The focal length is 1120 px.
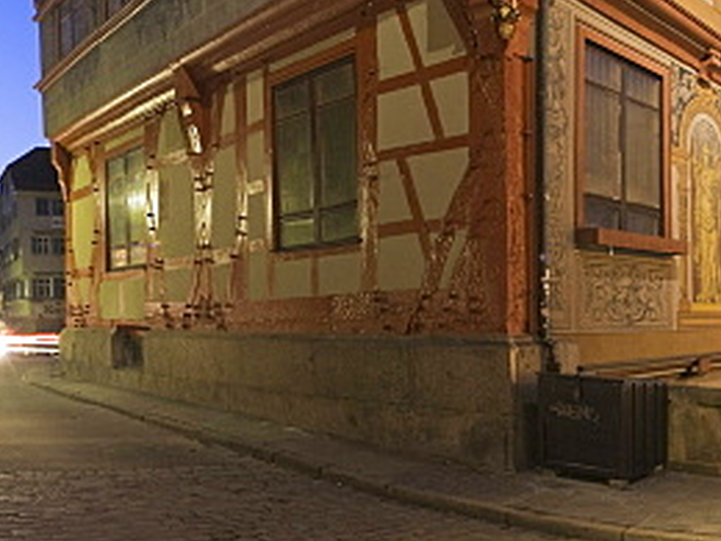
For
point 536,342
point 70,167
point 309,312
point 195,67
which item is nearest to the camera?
point 536,342

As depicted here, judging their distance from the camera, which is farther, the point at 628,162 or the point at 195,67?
the point at 195,67

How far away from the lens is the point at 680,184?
44.7 feet

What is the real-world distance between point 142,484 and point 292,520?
2.37m

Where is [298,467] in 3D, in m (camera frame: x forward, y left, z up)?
(11.76, 0.52, -1.95)

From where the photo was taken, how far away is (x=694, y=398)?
10.5m

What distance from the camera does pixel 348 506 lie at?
9.89 m

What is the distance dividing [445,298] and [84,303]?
13.9 m

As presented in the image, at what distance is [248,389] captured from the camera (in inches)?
614

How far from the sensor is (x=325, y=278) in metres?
13.7

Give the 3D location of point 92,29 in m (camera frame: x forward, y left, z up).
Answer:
(22.87, 4.85, 4.64)

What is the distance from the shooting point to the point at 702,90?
1408 centimetres

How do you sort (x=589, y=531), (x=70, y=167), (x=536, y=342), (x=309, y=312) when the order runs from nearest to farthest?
(x=589, y=531) → (x=536, y=342) → (x=309, y=312) → (x=70, y=167)

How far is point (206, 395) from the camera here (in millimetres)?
17161

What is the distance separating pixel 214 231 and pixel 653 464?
8530mm

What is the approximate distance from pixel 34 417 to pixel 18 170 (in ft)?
171

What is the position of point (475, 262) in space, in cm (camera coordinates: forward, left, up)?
(1123, -120, 8)

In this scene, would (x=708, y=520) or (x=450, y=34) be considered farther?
(x=450, y=34)

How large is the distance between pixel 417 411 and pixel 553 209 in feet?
8.28

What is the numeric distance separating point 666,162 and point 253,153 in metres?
5.60

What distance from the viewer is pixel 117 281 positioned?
21.9 m

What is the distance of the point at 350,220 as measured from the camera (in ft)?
44.0
